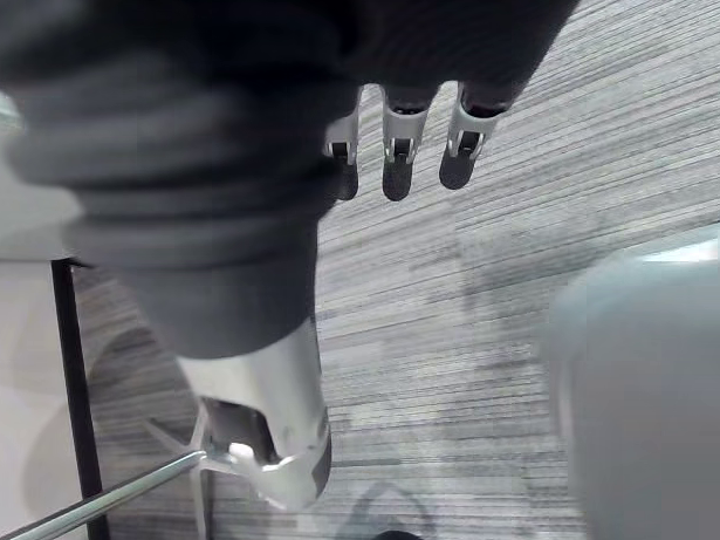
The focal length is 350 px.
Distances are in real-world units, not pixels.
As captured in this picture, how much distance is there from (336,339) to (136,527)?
0.742m

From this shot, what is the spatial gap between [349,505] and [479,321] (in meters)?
0.402

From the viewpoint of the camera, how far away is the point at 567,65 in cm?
51.6

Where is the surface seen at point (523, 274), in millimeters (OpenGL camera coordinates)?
(237, -7, -523)

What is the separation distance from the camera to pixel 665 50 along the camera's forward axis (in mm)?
467

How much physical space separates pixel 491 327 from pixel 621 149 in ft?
0.961

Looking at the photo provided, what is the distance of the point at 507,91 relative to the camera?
75 millimetres

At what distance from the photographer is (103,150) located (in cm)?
4.0

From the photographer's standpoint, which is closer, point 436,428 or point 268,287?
point 268,287

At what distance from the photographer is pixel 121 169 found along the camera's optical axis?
0.138 feet

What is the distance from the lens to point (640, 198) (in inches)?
18.51

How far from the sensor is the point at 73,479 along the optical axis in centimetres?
87.3

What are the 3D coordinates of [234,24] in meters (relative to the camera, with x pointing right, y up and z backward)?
(-0.013, 0.024, -0.036)

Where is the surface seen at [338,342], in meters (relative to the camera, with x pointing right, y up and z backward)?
(-0.041, -0.133, -0.645)

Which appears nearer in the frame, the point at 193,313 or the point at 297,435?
the point at 193,313

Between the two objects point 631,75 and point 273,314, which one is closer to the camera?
point 273,314

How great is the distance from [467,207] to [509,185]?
66 mm

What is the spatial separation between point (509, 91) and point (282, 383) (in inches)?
3.10

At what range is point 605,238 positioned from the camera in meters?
0.483

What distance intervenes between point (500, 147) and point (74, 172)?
1.929 feet

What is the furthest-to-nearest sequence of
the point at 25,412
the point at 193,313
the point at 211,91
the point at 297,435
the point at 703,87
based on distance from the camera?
the point at 25,412
the point at 703,87
the point at 297,435
the point at 193,313
the point at 211,91

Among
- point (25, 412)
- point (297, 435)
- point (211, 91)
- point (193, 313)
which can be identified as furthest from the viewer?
point (25, 412)

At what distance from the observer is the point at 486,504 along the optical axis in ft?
1.723
